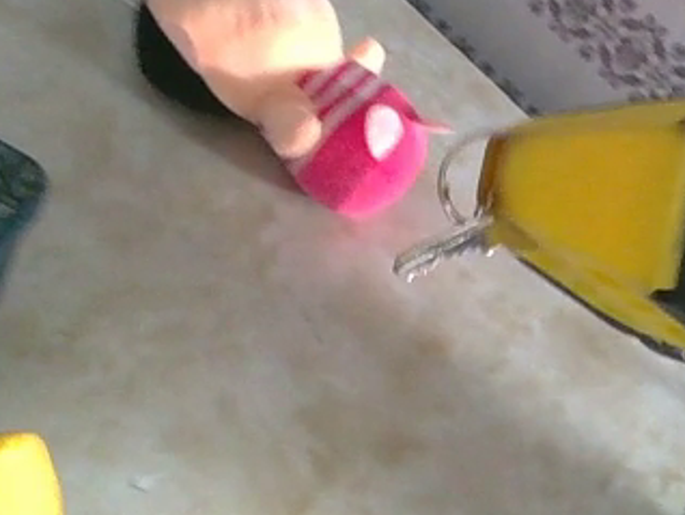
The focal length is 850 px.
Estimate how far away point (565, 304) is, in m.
0.56
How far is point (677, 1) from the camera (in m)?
0.69
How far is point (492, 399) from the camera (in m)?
0.47
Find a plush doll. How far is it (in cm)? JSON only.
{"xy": [238, 35], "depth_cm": 43.3}
